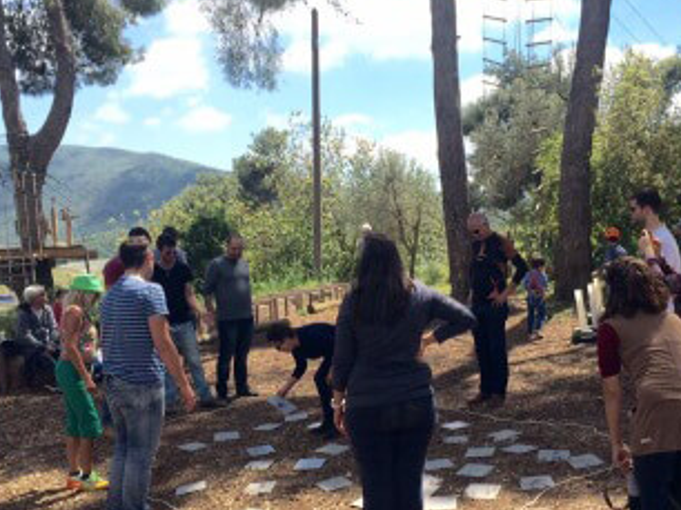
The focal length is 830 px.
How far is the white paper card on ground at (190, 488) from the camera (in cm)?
599.0
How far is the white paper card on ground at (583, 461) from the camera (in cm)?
584.8
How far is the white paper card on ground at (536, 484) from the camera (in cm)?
548.2
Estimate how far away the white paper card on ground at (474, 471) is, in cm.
588.3
